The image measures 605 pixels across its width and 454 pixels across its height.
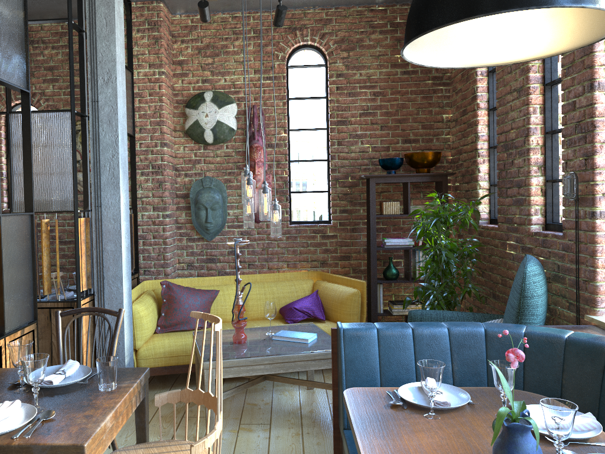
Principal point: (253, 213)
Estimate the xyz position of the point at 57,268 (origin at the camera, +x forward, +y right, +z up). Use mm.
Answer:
(3434, -1288, -363)

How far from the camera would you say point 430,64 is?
63.9 inches

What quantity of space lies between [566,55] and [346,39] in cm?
242

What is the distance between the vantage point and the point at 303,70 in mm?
5185

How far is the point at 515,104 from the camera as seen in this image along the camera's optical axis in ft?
11.7

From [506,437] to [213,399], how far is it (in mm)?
1101

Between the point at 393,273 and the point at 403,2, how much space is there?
258cm

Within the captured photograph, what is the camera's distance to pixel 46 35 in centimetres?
522

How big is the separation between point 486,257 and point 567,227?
4.08 ft

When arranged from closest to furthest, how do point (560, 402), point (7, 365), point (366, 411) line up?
point (560, 402) < point (366, 411) < point (7, 365)

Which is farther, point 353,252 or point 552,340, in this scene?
point 353,252

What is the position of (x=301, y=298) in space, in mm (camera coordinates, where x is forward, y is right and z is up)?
(4718, 436, -772)

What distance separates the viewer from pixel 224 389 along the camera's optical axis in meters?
4.06

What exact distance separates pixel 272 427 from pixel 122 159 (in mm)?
2090

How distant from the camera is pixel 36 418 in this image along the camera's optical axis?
5.88ft

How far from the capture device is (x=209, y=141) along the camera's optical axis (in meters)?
5.06

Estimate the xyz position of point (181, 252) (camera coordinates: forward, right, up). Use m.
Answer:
(5.18, -0.72, -0.38)

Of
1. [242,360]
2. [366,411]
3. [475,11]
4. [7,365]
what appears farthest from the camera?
[242,360]

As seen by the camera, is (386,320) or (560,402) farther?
(386,320)

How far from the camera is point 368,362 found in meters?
2.51

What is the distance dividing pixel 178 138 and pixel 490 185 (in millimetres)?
2884

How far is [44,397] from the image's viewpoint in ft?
6.55

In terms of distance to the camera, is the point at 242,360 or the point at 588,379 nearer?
the point at 588,379
